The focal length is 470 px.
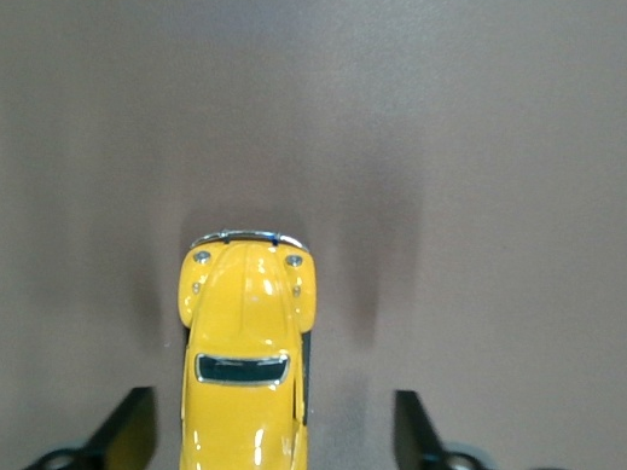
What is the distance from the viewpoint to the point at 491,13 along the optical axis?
6.55 inches

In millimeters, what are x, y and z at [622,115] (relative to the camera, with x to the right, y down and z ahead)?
(115, -45, 174)

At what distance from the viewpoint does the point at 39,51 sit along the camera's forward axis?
6.25 inches

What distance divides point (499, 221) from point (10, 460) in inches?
8.11

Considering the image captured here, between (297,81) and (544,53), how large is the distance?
0.09 m

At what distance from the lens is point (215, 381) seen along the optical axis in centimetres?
14.4

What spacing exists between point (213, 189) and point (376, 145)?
0.06 m

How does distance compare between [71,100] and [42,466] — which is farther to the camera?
[71,100]

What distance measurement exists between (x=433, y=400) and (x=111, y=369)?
0.12 meters

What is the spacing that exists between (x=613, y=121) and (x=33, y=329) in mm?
228

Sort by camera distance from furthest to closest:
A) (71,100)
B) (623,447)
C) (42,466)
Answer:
(623,447), (71,100), (42,466)

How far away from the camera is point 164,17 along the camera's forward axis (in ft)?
0.53

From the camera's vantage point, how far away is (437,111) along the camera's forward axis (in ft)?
0.56

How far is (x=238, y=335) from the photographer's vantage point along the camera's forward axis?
146 mm

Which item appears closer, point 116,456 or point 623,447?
point 116,456

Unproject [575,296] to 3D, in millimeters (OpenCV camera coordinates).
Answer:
(102, 24, 181)

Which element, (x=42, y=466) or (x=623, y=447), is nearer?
(x=42, y=466)

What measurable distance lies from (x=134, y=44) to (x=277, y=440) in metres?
0.14

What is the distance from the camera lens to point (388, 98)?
0.17 m

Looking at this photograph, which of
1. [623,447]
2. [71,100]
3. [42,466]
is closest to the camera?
[42,466]

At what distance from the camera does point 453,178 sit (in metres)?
0.17

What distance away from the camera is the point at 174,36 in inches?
6.33

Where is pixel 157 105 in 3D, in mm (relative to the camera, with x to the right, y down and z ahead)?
(-55, -45, 163)
